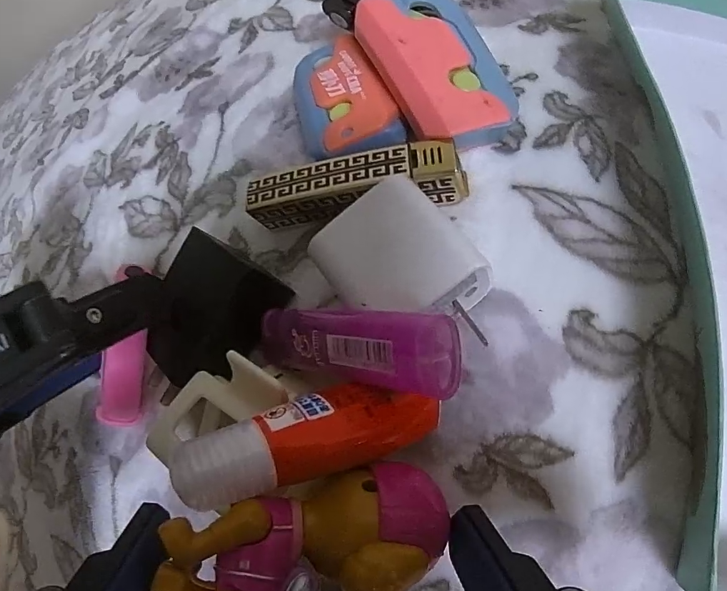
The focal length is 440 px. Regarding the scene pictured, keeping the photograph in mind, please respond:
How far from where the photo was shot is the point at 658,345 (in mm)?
116

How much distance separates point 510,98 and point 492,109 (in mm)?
13

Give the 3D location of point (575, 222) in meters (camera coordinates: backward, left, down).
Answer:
(-0.139, -0.073, -0.028)

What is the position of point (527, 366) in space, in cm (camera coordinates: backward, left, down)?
(-12.9, -5.1, 2.0)

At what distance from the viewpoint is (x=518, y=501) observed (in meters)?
0.115

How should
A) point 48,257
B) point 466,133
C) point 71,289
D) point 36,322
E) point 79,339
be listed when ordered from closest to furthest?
point 36,322, point 79,339, point 466,133, point 71,289, point 48,257

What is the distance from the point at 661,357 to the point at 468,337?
0.214 ft

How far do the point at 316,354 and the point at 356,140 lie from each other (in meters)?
0.082

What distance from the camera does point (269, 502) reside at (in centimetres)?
9.3

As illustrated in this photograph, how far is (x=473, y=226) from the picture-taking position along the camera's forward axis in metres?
0.151

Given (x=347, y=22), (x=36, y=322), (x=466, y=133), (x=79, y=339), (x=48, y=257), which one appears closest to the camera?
(x=36, y=322)

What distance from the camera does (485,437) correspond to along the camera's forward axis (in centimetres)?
12.6

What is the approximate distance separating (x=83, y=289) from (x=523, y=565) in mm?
257

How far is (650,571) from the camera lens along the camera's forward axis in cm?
9.2

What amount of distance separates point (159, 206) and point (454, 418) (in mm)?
185

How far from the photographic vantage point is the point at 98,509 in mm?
168

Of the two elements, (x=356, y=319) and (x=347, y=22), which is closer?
(x=356, y=319)

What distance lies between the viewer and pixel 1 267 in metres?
0.295

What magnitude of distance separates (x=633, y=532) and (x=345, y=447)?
0.092 m

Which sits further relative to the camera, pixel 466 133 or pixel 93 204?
pixel 93 204

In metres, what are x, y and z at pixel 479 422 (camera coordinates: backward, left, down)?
(-0.128, -0.036, 0.038)

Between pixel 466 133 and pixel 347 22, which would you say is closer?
pixel 466 133

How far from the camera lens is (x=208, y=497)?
9.4cm
